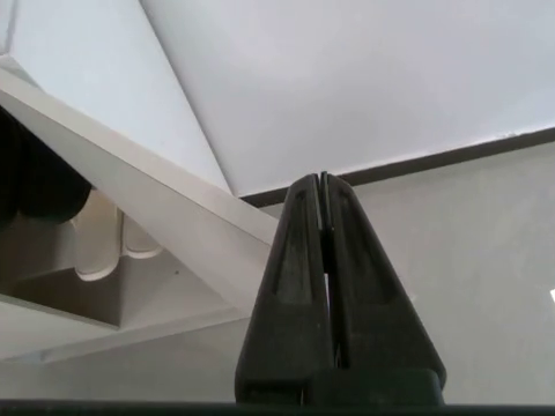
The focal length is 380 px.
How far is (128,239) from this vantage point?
65.0 centimetres

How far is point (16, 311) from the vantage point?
0.600m

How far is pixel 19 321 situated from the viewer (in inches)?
25.67

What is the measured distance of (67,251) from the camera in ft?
2.205

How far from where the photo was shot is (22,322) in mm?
663

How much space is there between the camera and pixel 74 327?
29.65 inches

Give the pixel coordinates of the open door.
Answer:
(133, 173)

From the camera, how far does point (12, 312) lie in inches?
23.66

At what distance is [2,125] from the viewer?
46.4 centimetres
